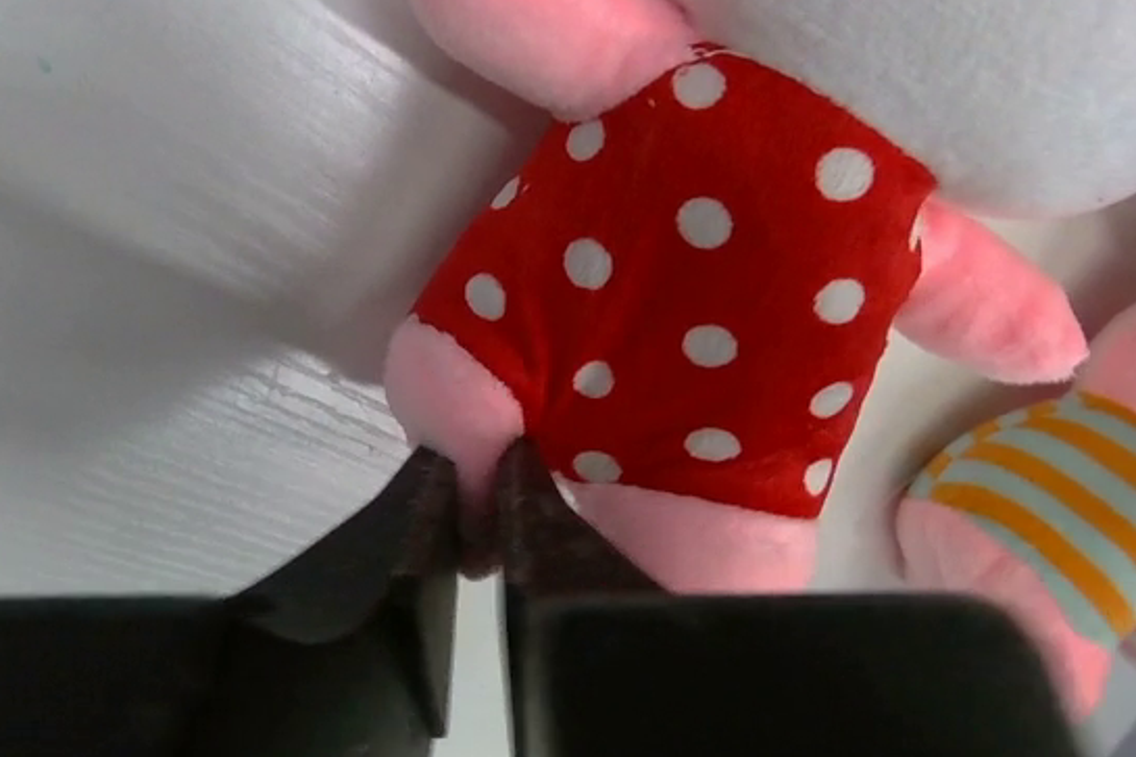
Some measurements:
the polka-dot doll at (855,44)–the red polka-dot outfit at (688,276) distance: 4.0 centimeters
